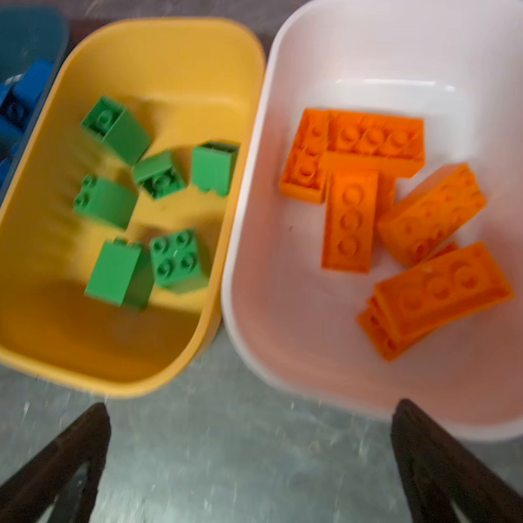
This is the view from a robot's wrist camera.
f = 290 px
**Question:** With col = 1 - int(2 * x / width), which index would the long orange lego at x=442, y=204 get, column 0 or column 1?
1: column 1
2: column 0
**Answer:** 2: column 0

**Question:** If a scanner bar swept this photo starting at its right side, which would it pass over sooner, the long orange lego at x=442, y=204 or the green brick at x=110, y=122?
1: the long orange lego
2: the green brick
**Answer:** 1: the long orange lego

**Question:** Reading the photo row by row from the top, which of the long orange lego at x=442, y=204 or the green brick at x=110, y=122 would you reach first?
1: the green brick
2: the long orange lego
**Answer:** 1: the green brick

